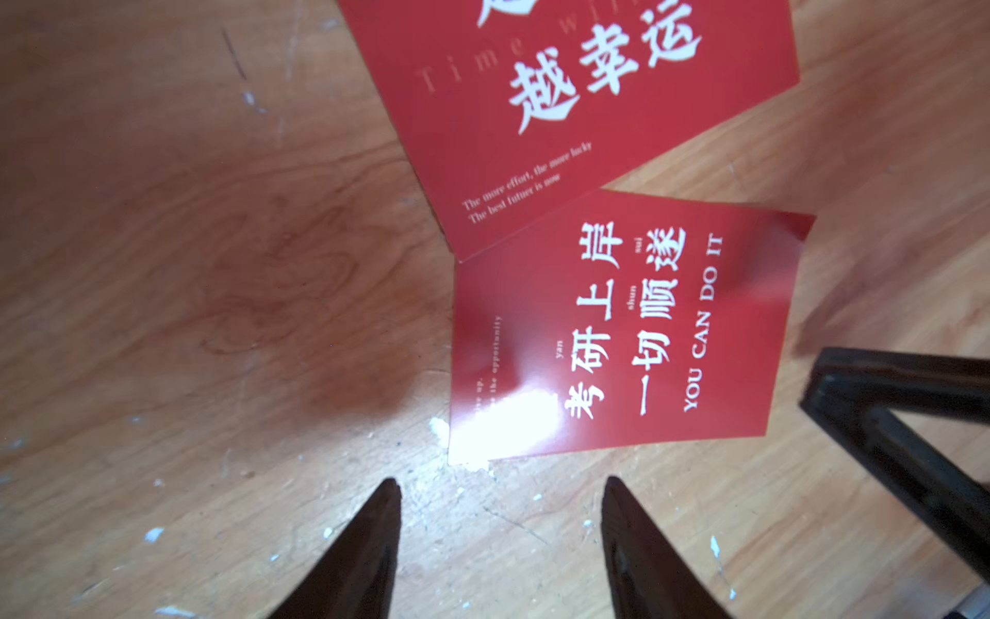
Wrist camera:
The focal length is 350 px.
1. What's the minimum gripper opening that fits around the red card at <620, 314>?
Roughly 9.3 cm.
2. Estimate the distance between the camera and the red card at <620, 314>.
Roughly 13.2 cm.
